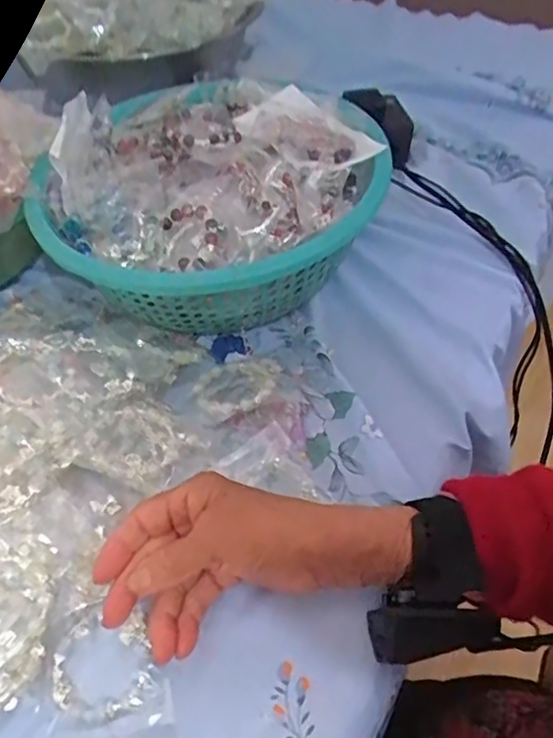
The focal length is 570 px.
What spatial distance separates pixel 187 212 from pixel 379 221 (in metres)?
0.214

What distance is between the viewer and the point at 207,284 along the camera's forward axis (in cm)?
39.2

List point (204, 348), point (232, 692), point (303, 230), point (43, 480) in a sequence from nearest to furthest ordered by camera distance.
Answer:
point (232, 692)
point (43, 480)
point (303, 230)
point (204, 348)

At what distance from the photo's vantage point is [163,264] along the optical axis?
0.427 meters

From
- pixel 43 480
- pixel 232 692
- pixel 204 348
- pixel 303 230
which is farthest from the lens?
pixel 204 348

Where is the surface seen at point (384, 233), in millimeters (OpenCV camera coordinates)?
(105, -131, 552)

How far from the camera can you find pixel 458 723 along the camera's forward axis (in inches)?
17.67

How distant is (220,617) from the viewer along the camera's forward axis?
0.342 metres

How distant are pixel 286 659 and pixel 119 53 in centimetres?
60.8

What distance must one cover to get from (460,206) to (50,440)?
418mm

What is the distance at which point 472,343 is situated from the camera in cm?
46.1

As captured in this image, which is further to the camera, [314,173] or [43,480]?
[314,173]

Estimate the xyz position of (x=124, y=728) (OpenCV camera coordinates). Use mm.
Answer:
(-83, 195, 308)

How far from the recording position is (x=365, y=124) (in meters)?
0.492

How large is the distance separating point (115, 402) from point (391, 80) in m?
0.623

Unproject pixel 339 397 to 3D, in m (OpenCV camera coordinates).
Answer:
(0.048, 0.022, 0.435)

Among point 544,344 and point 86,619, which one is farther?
point 544,344

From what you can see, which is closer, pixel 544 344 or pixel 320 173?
pixel 320 173

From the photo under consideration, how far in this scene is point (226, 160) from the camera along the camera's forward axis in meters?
0.452

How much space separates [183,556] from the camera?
0.308 meters

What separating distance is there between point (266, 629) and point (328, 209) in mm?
299

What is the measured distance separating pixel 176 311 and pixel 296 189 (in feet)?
0.428

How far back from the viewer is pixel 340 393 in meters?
0.435
